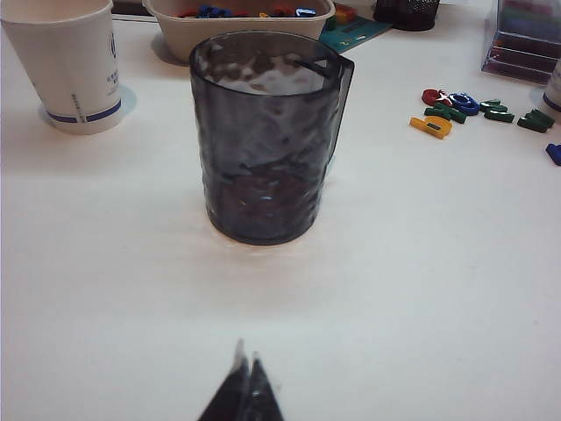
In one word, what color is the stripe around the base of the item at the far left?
Blue
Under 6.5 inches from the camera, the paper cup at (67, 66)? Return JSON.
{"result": false}
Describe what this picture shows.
A dark see-through plastic mug stands on a white table, with paper cups, containers and small colorful pieces around it.
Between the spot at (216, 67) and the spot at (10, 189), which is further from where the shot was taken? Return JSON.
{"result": "spot at (10, 189)"}
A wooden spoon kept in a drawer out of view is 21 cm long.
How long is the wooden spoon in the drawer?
The wooden spoon is 21 cm long.
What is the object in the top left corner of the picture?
A white paper cup
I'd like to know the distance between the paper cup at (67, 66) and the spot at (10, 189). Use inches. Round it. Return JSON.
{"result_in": 3}
